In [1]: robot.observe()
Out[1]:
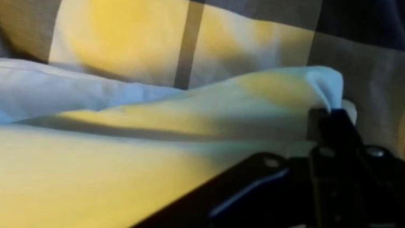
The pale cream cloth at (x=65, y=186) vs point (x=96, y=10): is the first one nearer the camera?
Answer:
yes
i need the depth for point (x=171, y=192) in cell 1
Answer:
~18.2 cm
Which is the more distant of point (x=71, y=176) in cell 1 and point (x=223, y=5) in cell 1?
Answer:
point (x=223, y=5) in cell 1
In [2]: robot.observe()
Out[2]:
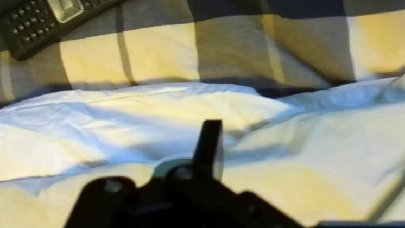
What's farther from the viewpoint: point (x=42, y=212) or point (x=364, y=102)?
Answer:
point (x=42, y=212)
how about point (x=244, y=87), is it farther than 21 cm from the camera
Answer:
yes
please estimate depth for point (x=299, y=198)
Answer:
~30.6 cm
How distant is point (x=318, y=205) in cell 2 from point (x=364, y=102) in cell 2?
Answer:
~9.5 cm
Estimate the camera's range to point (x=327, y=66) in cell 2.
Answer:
~33.9 cm
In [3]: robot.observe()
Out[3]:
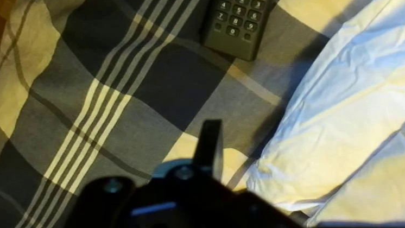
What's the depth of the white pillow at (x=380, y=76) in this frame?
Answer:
~28.4 cm
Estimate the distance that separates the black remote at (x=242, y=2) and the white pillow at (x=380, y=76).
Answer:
~12.2 cm
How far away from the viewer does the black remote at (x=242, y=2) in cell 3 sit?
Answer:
~31.1 cm
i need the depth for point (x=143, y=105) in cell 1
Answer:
~19.5 cm
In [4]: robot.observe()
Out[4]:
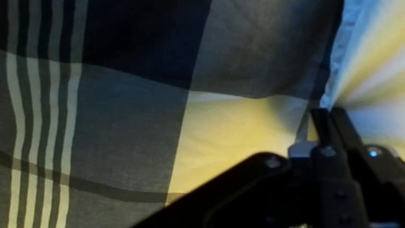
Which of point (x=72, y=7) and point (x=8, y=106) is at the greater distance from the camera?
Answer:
point (x=8, y=106)
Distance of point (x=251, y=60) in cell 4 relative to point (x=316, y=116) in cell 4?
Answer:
~7.6 cm
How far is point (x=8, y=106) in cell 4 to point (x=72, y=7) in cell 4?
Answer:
~7.7 cm
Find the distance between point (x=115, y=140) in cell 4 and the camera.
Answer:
~24.9 cm
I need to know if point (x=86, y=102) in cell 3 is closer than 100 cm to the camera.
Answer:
yes
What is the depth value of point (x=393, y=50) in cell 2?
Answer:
~31.6 cm
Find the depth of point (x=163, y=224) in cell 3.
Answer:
~11.7 cm
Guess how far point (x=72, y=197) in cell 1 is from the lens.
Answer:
~18.9 cm
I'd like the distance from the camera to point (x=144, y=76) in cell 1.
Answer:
~24.5 cm
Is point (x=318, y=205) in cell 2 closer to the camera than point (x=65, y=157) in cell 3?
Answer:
yes
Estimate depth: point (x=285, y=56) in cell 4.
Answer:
~21.9 cm
